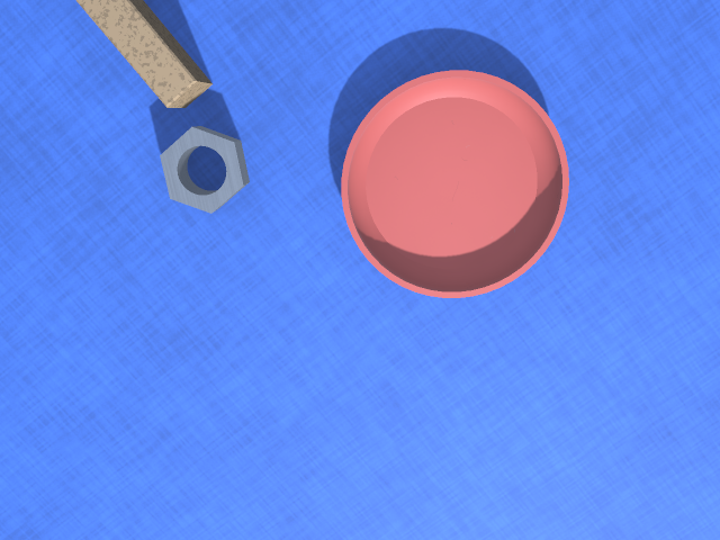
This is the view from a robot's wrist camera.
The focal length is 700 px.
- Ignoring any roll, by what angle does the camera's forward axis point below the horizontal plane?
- 77 deg
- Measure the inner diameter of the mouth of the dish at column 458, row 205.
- 3.6 inches
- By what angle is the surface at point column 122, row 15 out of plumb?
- 90 deg
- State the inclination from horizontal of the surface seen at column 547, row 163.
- 48 deg
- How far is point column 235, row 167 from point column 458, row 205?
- 3.9 inches
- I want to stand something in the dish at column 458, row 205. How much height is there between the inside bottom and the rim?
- 0.5 inches
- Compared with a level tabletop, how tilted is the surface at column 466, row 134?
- 0 deg
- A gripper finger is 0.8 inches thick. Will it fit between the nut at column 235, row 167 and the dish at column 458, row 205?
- yes
